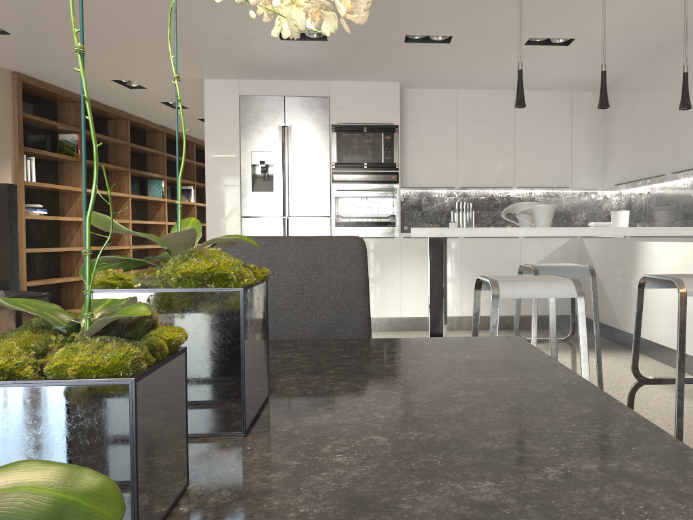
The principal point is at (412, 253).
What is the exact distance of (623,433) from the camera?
61cm

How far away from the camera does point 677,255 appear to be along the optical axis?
13.7 feet

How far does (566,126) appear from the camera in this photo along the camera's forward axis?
20.7ft

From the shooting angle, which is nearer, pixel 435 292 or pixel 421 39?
pixel 435 292

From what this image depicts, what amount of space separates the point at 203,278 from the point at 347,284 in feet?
2.76

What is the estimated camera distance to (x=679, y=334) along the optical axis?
86.6 inches

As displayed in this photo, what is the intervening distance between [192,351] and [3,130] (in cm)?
604

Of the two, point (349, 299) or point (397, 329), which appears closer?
point (349, 299)

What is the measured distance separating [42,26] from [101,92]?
6.73ft

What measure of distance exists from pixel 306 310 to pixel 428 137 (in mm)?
5000

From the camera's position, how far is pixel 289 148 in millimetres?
5855

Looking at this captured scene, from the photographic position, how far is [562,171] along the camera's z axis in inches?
249

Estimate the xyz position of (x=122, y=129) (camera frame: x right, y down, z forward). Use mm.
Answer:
(-3581, -1537, 7360)

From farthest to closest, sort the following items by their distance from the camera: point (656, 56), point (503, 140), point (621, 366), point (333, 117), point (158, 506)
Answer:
point (503, 140), point (333, 117), point (656, 56), point (621, 366), point (158, 506)

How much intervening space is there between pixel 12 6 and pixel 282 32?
4.34 metres

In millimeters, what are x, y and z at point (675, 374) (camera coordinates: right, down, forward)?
(1824, 832, 4129)

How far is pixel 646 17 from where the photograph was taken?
4210 mm

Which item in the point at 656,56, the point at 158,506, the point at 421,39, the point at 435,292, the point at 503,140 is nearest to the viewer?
the point at 158,506

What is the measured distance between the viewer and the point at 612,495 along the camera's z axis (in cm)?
46

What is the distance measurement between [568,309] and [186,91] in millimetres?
4596

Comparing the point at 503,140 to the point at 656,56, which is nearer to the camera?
the point at 656,56

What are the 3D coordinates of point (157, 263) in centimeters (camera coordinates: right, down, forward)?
(-356, 13, 833)

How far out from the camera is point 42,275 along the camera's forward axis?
6222 mm
